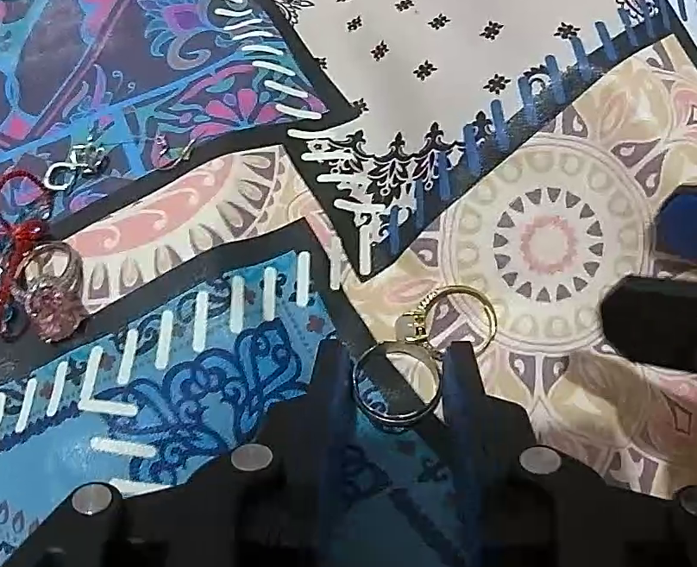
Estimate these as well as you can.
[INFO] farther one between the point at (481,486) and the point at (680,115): the point at (680,115)
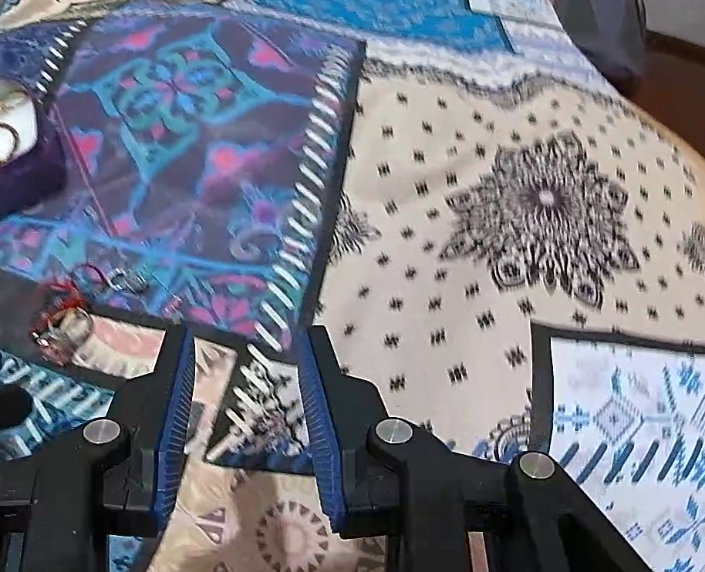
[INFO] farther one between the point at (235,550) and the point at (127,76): the point at (127,76)
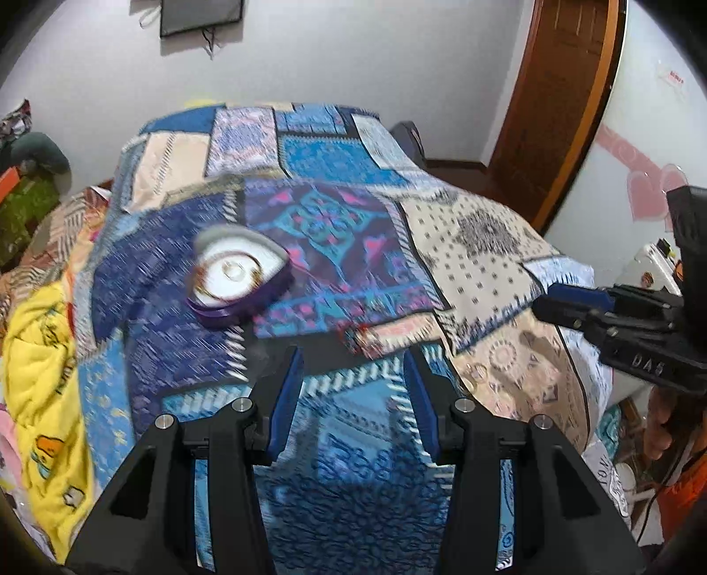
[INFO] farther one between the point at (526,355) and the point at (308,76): the point at (308,76)
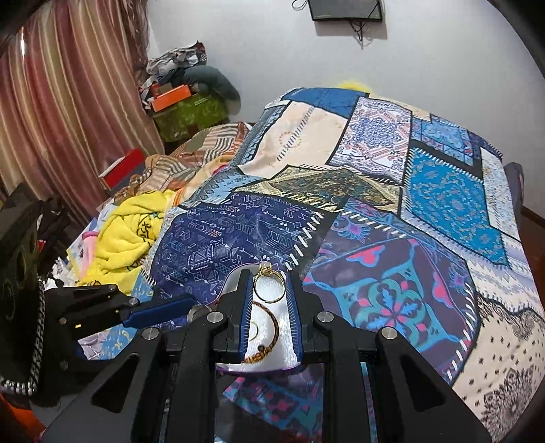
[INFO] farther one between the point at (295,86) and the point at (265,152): the point at (295,86)
